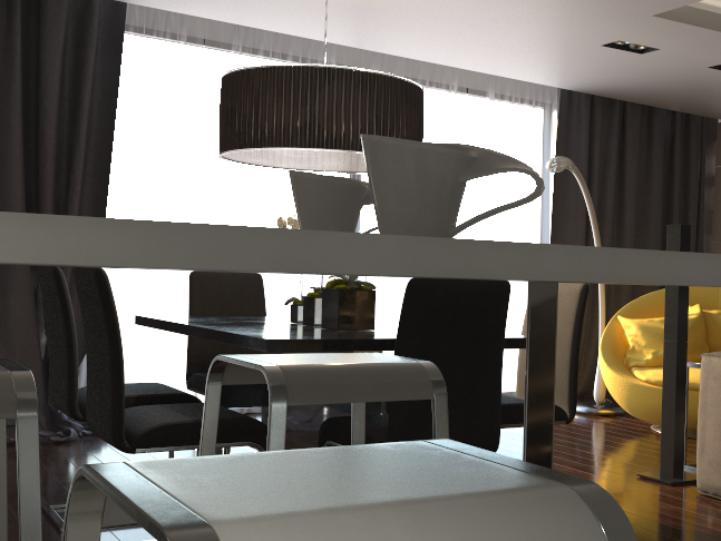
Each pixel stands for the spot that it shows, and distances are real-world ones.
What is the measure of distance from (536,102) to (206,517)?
786 cm

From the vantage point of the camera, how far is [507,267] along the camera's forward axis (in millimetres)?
1032

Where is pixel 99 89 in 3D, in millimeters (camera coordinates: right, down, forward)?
(-1544, -1084, 6118)

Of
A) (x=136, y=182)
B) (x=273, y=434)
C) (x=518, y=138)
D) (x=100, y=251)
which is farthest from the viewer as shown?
(x=518, y=138)

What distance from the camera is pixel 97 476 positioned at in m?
0.77

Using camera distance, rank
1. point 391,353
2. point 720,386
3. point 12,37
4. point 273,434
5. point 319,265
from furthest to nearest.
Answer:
point 391,353, point 12,37, point 720,386, point 273,434, point 319,265

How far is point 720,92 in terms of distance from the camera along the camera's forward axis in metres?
7.44

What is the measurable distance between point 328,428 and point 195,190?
3.57 metres

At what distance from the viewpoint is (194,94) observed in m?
6.56

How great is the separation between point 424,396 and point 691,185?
743cm

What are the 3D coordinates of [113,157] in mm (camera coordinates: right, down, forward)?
(-1508, -697, 6284)

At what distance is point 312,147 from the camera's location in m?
3.57

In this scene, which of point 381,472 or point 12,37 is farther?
point 12,37

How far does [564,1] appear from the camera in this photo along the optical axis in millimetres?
5269

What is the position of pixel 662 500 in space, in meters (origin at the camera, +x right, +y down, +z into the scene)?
(1.35, 1.03, 4.25)

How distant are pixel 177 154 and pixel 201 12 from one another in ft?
3.21

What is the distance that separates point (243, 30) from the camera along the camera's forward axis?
6.78 meters

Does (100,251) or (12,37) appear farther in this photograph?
(12,37)

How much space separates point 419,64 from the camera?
7.50 meters

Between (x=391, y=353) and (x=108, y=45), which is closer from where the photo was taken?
(x=108, y=45)

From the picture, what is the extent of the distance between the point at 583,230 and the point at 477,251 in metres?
7.06

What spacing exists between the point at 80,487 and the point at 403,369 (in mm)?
1019

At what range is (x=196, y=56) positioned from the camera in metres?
6.56
